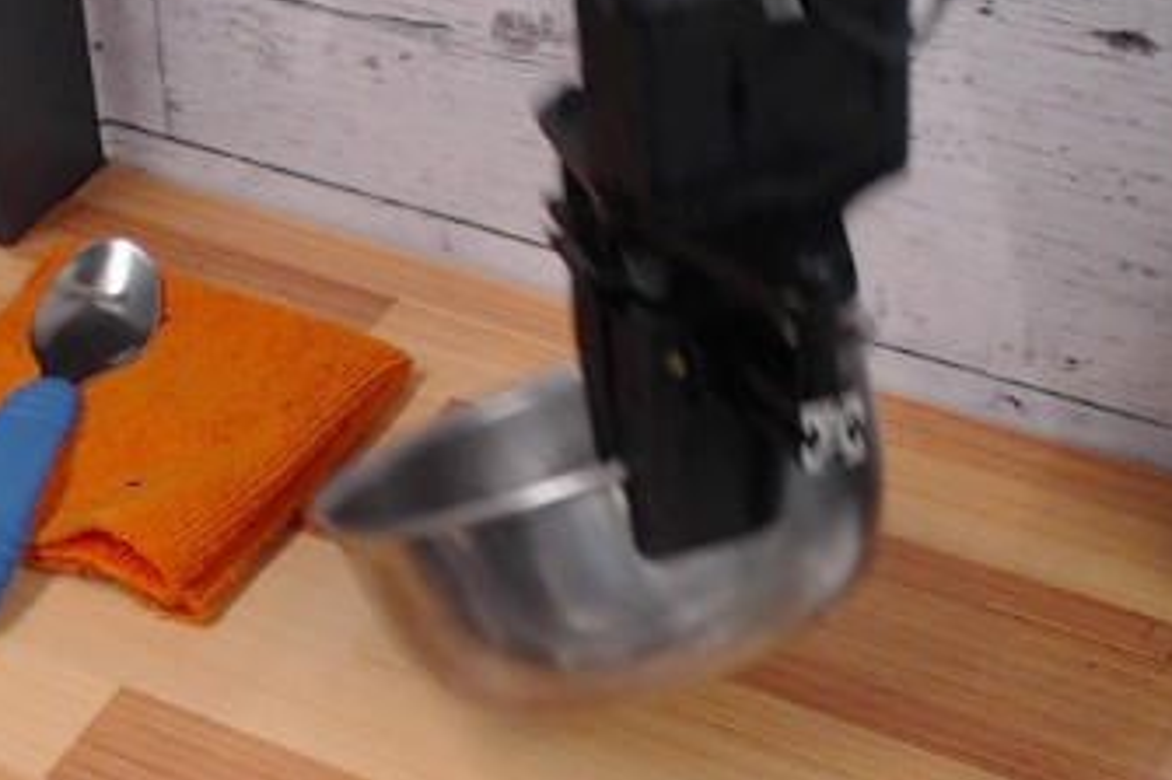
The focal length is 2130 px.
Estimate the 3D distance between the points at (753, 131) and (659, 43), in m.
0.02
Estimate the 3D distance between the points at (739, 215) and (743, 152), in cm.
1.2
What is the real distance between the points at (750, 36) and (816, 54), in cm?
1.3
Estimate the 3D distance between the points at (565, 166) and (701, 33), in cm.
7.1
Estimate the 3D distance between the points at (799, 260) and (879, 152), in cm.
4.1
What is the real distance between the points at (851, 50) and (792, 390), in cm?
5.6
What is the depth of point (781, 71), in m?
0.33
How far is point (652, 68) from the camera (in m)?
0.32
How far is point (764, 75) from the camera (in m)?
0.33
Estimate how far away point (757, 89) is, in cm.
32.8
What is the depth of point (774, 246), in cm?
31.6
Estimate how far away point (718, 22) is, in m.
0.32
